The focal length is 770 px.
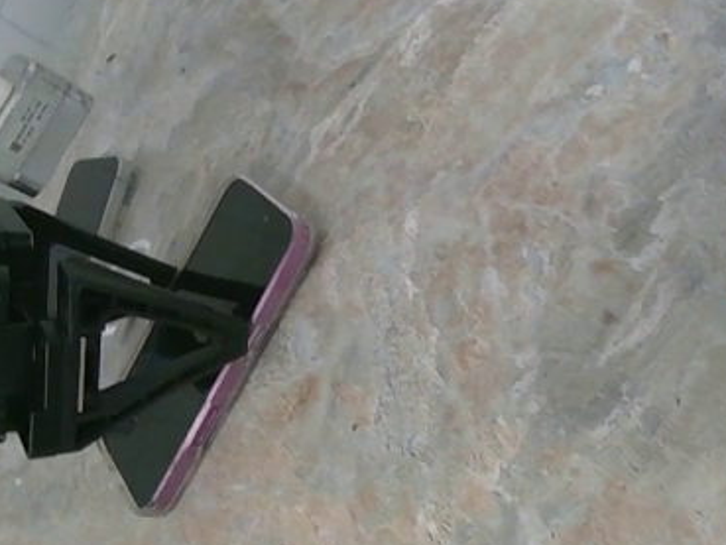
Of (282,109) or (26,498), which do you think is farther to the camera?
(26,498)

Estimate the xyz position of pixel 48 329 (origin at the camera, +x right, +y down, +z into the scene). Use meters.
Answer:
(-0.104, 0.020, 0.273)

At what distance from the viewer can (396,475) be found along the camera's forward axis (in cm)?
26.7

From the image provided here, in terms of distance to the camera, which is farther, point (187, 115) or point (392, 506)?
point (187, 115)

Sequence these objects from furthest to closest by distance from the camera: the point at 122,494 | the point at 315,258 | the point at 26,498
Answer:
1. the point at 26,498
2. the point at 122,494
3. the point at 315,258

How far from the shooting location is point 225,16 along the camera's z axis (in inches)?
18.54

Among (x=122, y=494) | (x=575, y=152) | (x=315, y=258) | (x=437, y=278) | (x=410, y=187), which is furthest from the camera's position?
(x=122, y=494)

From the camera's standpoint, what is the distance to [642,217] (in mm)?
232

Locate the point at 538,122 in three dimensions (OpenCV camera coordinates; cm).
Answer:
(6.3, -5.4, 27.5)

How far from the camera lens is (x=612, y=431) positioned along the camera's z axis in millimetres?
215

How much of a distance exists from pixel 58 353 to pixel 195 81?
9.41 inches

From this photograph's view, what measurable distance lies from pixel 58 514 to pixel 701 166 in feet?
1.184

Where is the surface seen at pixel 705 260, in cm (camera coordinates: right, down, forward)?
(9.9, -0.4, 21.3)

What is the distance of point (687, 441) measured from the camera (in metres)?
0.198

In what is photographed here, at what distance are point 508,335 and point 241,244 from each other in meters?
0.148

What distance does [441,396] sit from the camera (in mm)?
264

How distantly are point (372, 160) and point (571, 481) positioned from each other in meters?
0.168

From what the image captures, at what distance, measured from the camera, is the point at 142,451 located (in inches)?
14.17

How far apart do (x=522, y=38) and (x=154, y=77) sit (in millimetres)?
287

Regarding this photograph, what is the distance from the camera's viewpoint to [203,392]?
34.1 cm

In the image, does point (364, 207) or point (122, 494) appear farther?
point (122, 494)

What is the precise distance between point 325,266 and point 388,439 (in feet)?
0.288

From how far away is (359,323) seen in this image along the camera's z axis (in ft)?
1.003
